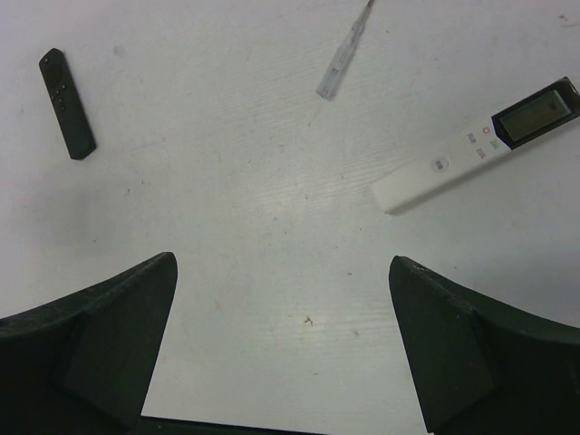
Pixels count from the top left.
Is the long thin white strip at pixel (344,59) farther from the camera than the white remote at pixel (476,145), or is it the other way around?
The long thin white strip
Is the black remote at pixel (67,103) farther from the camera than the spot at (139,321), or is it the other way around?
The black remote at pixel (67,103)
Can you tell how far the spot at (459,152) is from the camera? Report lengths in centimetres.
26.3 cm
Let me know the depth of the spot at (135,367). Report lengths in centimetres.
10.8 cm
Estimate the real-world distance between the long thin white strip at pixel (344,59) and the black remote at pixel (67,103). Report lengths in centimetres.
35.4 cm
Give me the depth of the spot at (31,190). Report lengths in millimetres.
493 mm
